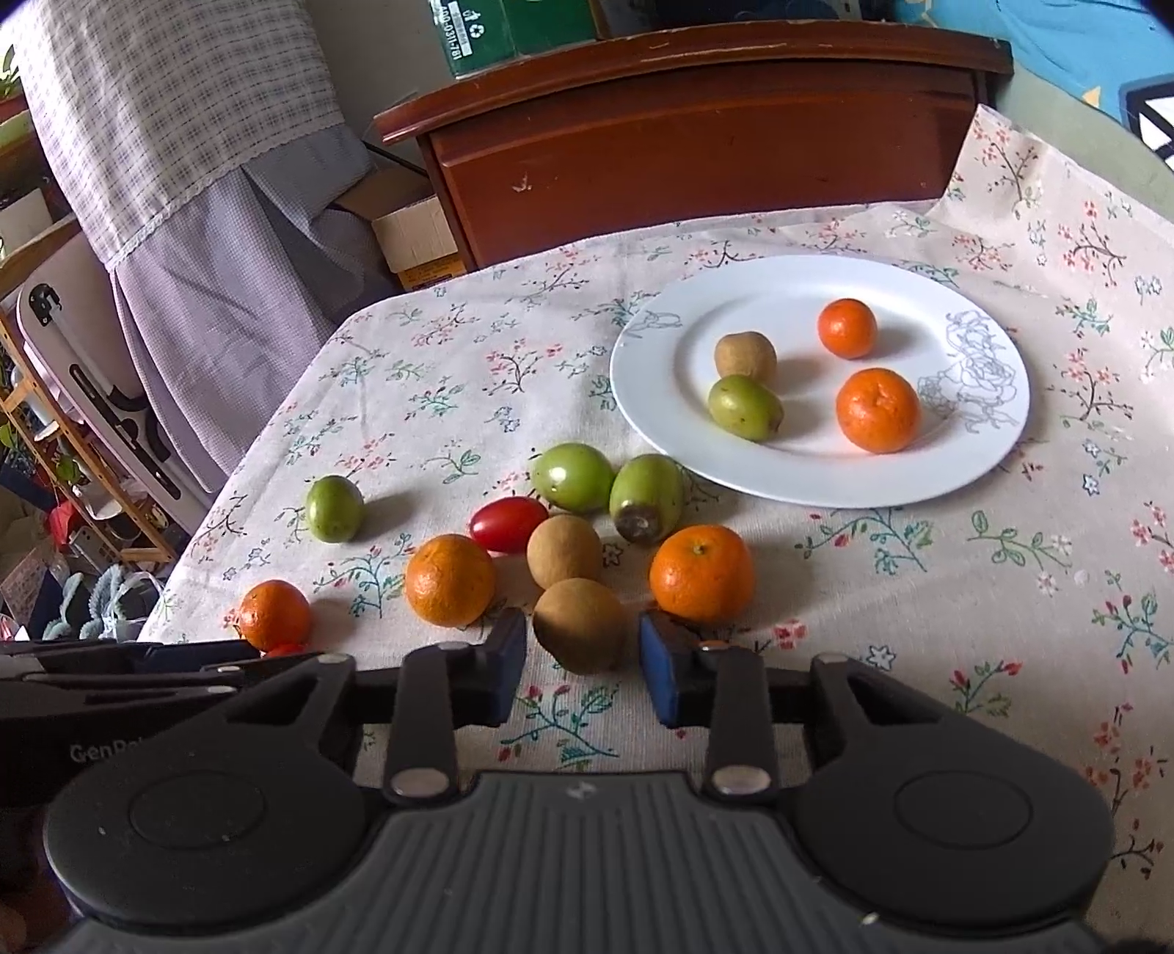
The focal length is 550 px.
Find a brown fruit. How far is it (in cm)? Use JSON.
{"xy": [564, 548], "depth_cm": 17.9}
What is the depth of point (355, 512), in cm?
23.7
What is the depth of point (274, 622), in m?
0.191
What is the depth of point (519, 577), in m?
0.199
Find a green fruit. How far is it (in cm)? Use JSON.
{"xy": [650, 488], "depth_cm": 18.6}
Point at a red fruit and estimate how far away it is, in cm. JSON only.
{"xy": [503, 525], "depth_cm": 20.3}
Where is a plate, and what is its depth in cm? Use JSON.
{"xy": [963, 365], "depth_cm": 20.7}
